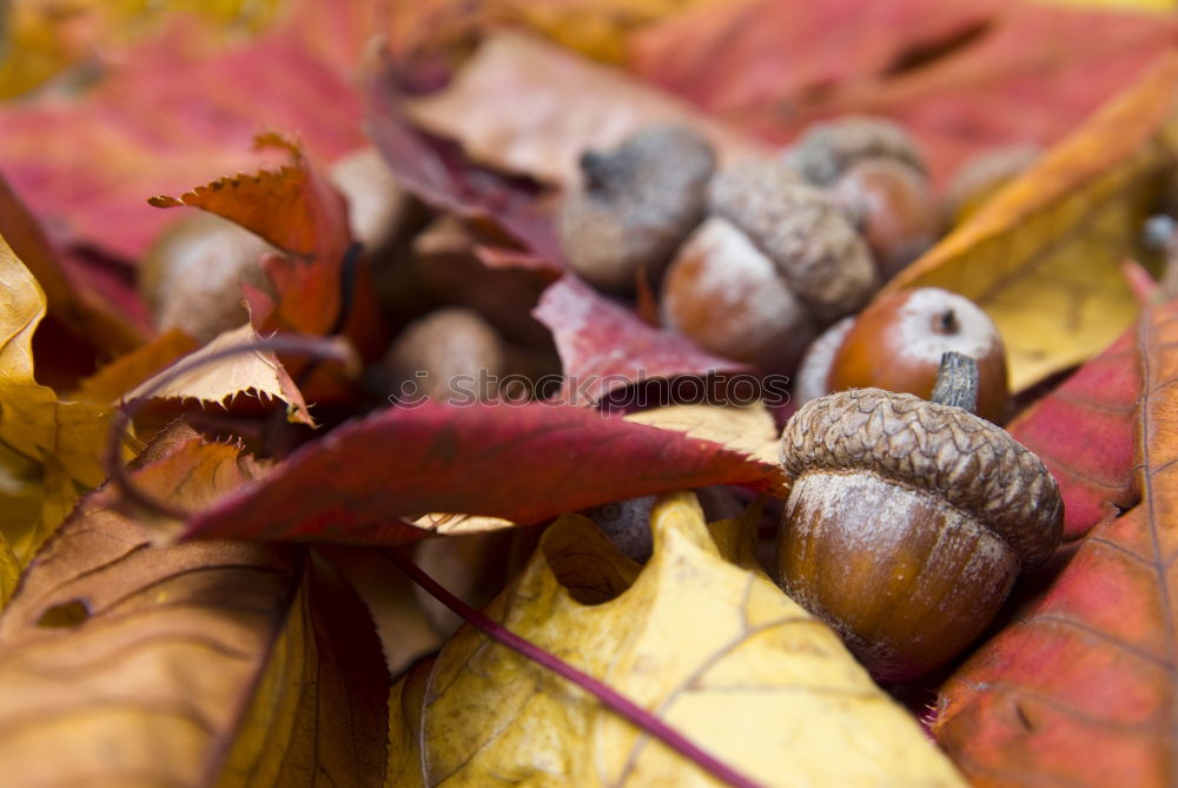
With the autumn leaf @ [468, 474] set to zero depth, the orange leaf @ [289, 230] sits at 21 millimeters.
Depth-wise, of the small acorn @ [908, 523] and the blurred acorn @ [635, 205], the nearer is the small acorn.
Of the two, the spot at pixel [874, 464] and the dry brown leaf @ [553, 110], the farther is the dry brown leaf @ [553, 110].
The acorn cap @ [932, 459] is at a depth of 75 millimeters.
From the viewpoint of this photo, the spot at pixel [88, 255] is 125 millimeters away.
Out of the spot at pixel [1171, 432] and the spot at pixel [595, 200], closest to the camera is the spot at pixel [1171, 432].
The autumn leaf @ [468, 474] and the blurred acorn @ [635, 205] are 45 millimeters apart.
